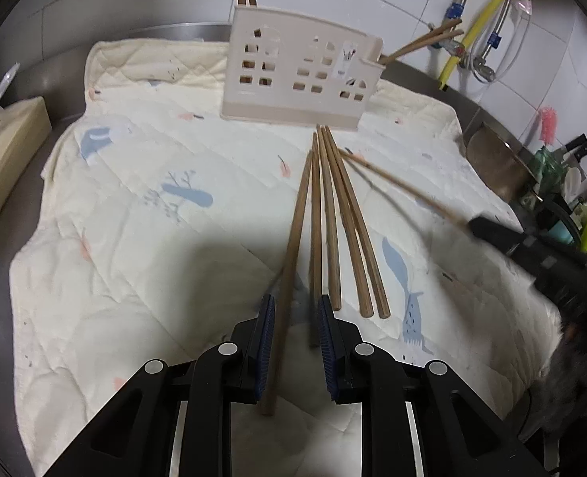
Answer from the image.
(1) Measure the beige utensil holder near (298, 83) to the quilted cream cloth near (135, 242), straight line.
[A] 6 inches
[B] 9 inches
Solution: B
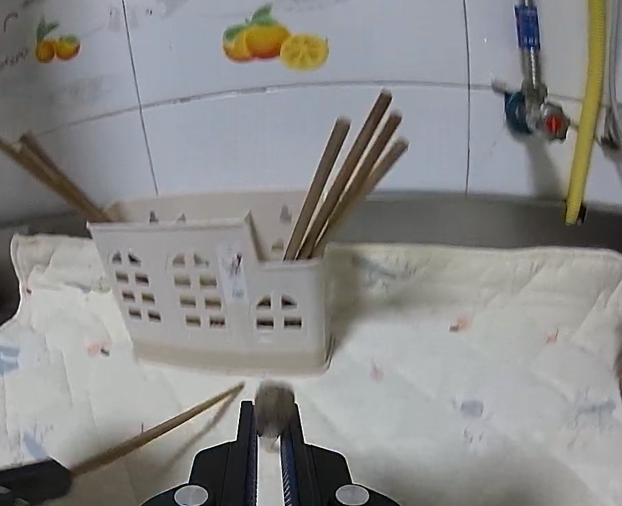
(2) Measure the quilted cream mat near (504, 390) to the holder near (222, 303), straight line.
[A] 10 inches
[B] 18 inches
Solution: A
